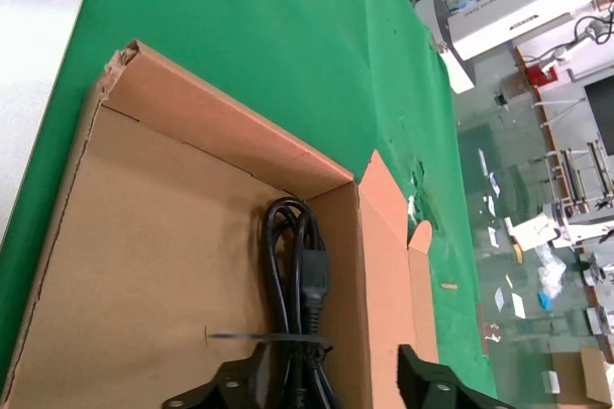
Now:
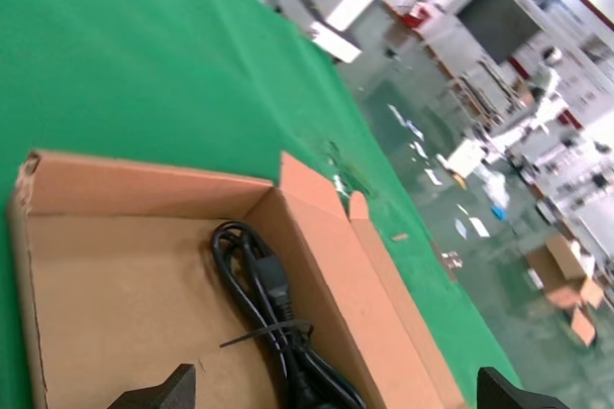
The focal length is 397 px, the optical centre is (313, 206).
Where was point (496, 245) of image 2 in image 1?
[526, 330]
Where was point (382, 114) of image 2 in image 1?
[468, 155]
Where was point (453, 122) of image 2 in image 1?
[536, 192]
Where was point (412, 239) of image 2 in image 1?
[460, 293]
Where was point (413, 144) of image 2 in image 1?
[486, 197]
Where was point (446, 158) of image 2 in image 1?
[514, 224]
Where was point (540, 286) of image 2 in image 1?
[556, 392]
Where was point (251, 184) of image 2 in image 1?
[332, 169]
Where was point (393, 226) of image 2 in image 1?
[447, 272]
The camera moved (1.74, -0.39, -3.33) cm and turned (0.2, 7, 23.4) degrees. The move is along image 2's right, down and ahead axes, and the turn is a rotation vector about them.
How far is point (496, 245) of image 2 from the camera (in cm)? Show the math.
Match in image 1: (526, 330)
Lens distortion: small
Without the rotation = (526, 330) rotated by (-0.2, -7, -23.4) degrees = (498, 244)
Shift in x = 498 - 496 = 2 px, too small to triangulate
Depth by eye ≈ 354.4 cm
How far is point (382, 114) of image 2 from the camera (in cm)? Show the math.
Match in image 1: (468, 155)
Lens distortion: small
Without the rotation = (468, 155) rotated by (-0.2, -7, -23.4) degrees = (385, 112)
Shift in x = 385 - 382 = 3 px, too small to triangulate
Depth by eye ≈ 352.3 cm
